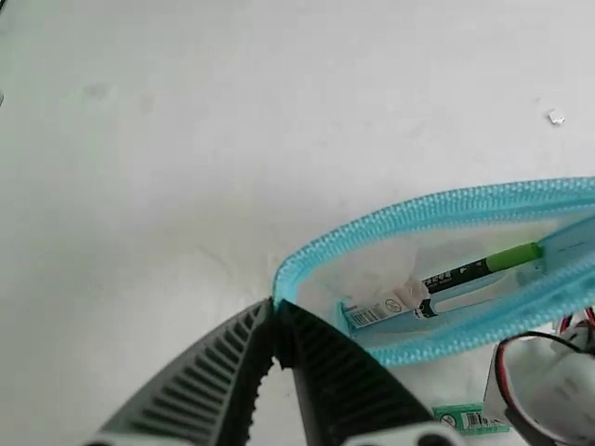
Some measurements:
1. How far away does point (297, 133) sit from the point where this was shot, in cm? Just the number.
29.7
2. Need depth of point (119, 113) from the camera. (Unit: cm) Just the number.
31.2
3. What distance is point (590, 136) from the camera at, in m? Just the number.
0.279
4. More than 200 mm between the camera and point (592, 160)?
Yes.
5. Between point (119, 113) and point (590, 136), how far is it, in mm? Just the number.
329
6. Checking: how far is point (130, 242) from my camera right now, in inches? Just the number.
11.8
